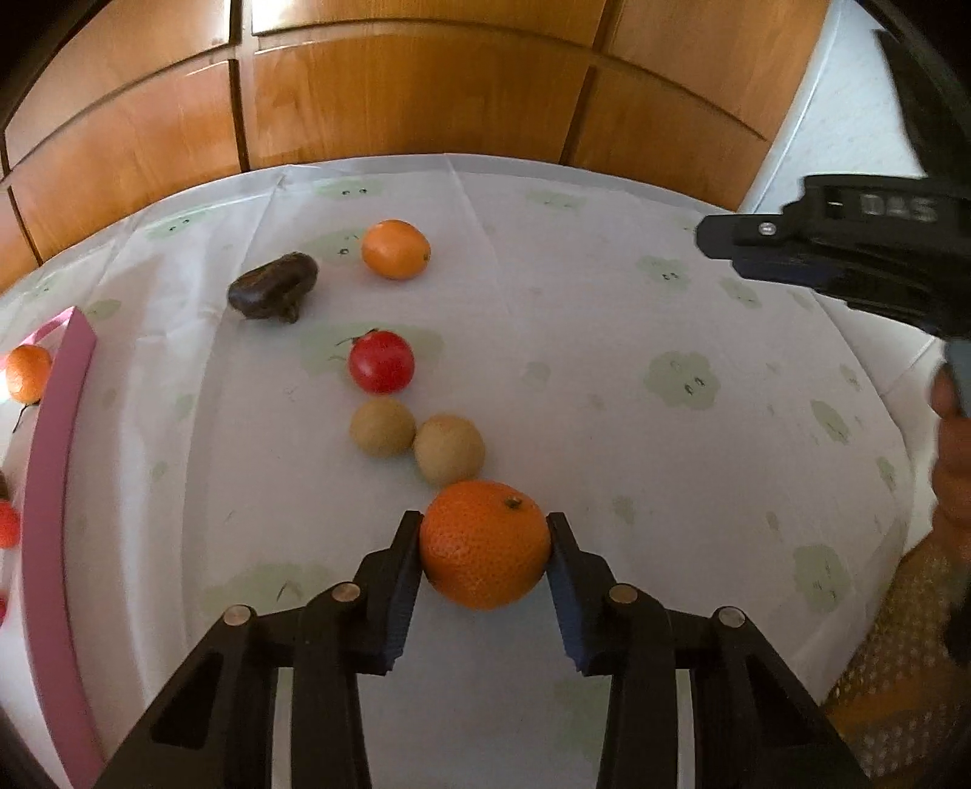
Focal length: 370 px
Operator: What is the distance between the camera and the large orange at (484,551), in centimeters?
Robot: I'd say 9.2 centimeters.
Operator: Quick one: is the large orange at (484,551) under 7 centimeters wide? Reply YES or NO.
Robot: YES
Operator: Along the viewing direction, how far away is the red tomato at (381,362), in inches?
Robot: 5.7 inches.
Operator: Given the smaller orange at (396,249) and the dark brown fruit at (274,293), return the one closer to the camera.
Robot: That would be the dark brown fruit.
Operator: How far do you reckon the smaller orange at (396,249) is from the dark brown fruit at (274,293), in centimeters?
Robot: Close to 7.0 centimeters.
